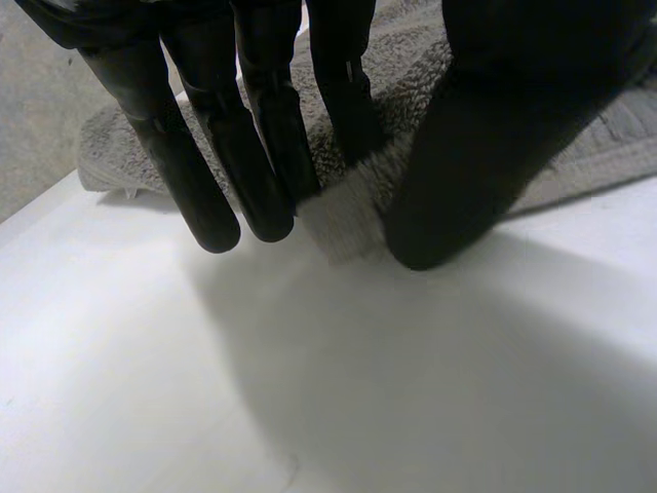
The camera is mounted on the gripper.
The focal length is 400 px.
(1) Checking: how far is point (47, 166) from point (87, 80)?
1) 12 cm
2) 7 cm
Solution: 1
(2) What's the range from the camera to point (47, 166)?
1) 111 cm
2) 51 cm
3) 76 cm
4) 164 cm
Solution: 2
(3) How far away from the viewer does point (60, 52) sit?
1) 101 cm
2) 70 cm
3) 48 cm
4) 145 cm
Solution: 3
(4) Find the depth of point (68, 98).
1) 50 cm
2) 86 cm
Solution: 1
